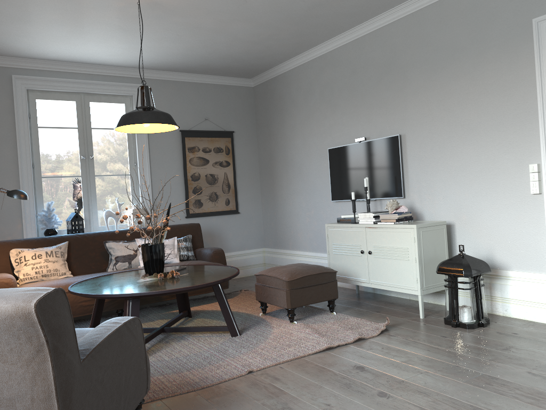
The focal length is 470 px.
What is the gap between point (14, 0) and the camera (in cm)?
372

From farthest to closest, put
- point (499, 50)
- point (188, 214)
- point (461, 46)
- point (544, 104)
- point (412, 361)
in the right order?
1. point (188, 214)
2. point (461, 46)
3. point (499, 50)
4. point (544, 104)
5. point (412, 361)

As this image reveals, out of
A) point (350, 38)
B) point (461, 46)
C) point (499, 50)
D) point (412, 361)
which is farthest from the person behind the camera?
point (350, 38)

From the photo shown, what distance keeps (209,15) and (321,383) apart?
327cm

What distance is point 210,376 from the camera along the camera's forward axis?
284 centimetres

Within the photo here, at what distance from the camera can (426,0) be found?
4.15 metres

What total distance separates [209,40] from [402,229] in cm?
278

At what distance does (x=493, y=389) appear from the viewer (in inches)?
94.4

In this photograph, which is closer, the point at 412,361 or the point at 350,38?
the point at 412,361

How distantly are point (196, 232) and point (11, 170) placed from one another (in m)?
2.08

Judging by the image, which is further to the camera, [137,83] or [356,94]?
[137,83]

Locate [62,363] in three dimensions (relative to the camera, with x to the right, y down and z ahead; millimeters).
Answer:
(-714, 549, 1605)

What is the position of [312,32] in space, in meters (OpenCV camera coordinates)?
(0.41, -1.76, 4.91)

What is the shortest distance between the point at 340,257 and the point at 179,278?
5.53 feet

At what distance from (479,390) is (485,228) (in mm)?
1763

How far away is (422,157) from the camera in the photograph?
4.33 meters

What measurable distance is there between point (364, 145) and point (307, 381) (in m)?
2.84

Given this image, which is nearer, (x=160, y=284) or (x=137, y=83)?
(x=160, y=284)

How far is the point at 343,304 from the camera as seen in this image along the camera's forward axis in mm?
4476

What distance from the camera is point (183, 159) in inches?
239

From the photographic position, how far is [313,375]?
2.76 metres

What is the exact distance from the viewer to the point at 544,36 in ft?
11.0

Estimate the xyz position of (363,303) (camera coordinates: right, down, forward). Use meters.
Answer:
(0.86, 0.96, 4.46)
